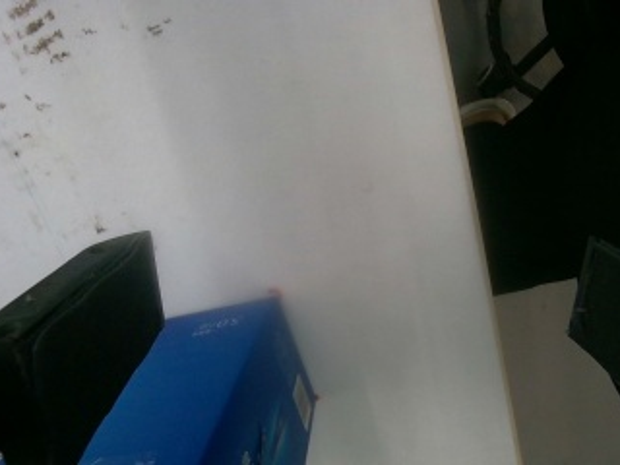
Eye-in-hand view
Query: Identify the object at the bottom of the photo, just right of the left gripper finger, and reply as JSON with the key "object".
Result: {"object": "blue box"}
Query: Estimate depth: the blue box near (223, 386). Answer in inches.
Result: 8.6
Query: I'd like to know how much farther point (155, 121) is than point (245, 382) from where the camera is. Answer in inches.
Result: 2.1
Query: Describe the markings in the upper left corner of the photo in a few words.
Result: scattered dark smudges and specks
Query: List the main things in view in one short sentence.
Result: A blue box, a white surface, black gripper fingers and some dark items at the right are in view.
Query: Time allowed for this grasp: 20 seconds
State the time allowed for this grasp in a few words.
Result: 20 seconds
